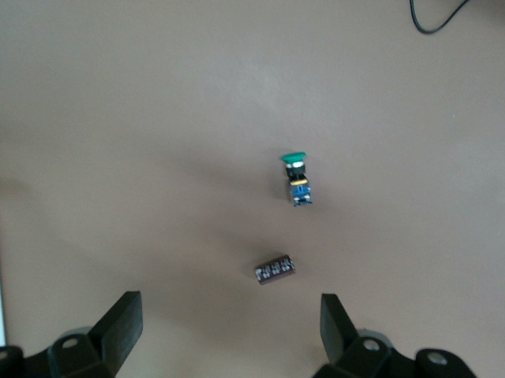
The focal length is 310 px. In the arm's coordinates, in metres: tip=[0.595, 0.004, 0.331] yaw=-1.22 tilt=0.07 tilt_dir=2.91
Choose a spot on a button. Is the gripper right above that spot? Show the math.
Button: at (296, 178)
Spot straight below the gripper: (253, 191)
Offset right in the image ≈ 0.066 m
Offset up in the image ≈ 0.024 m
Image right, in the arm's axes = (cos(yaw), sin(yaw)) = (cos(-1.22), sin(-1.22)) = (0.344, -0.939)
Image up, in the arm's axes = (-sin(yaw), cos(yaw)) = (0.939, 0.344)
Move = offset right × image right + offset up × image up = 0.066 × (0.344, -0.939) + 0.024 × (0.939, 0.344) = (0.045, -0.054) m
New position = tip + move = (0.595, 0.004) + (0.045, -0.054) = (0.640, -0.050) m
Length of the move = √(0.045² + (-0.054)²) = 0.070 m
Lined up (within 0.02 m)? 0.070 ≥ 0.02, so no
